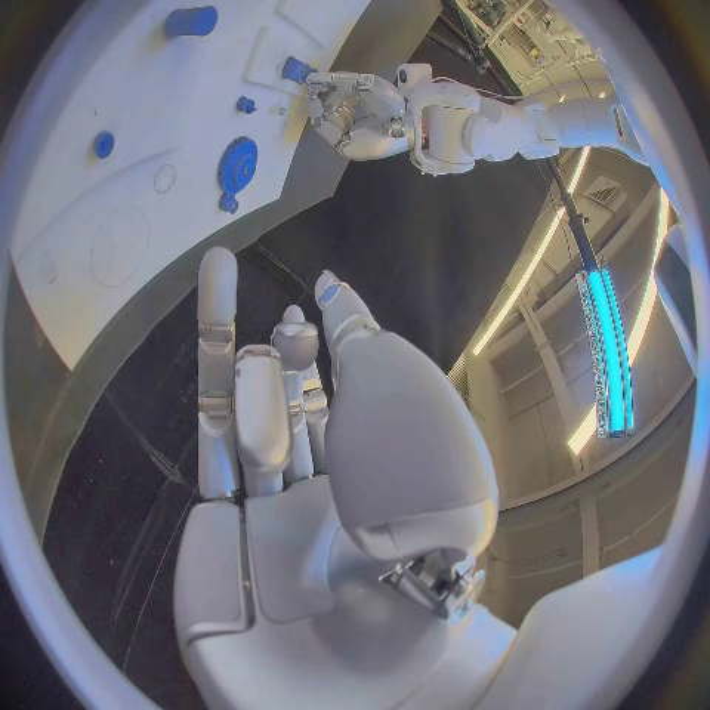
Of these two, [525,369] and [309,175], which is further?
[525,369]

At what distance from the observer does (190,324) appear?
63.9 cm

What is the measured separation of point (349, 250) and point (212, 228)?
81.0 centimetres

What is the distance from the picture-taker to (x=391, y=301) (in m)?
1.058

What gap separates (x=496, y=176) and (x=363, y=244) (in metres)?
0.787

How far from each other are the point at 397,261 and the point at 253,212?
2.648ft

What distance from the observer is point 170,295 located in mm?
197

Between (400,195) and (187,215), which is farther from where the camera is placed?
(400,195)

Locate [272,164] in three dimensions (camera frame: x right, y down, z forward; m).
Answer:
(-0.120, -0.242, 0.249)

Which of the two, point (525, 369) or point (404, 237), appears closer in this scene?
point (404, 237)

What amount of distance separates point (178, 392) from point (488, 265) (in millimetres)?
1534

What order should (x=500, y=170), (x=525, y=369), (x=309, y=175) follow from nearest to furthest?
(x=309, y=175) < (x=500, y=170) < (x=525, y=369)

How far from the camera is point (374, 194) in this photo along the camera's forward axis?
806mm

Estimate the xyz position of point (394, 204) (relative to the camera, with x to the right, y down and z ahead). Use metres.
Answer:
(0.218, -0.571, 0.832)

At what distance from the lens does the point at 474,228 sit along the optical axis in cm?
85.0

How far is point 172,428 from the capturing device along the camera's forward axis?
0.486 metres

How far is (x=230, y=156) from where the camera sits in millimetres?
153

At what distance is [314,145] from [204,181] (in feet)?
0.885

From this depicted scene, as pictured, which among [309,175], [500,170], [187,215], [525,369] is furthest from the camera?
[525,369]

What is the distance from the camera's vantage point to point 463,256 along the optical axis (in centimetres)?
92.2

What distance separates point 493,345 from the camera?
2.373 meters

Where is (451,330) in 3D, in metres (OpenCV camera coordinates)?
(0.633, -0.120, 1.121)

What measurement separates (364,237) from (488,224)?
0.690m
